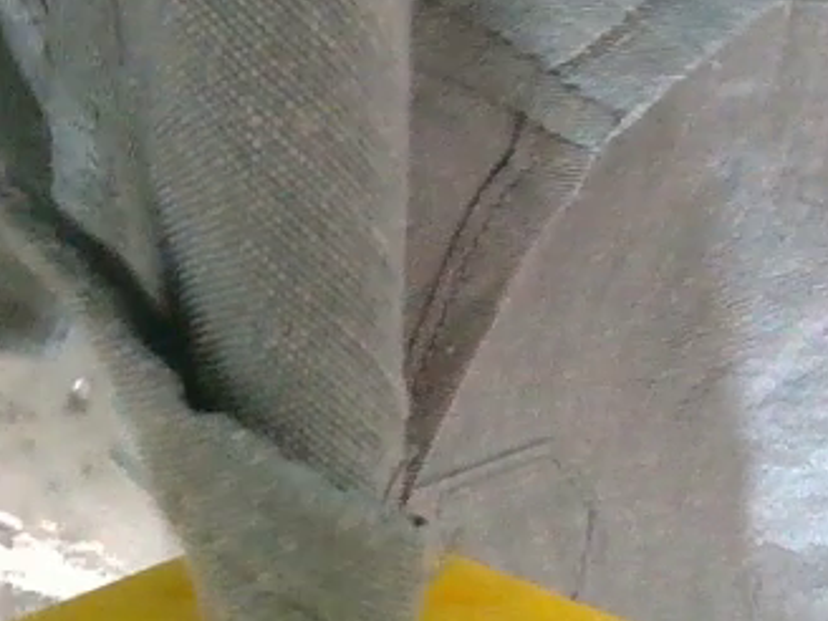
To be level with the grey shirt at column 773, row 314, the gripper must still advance 6.8 centimeters.
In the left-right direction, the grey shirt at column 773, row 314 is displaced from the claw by 7.2 centimeters to the right.
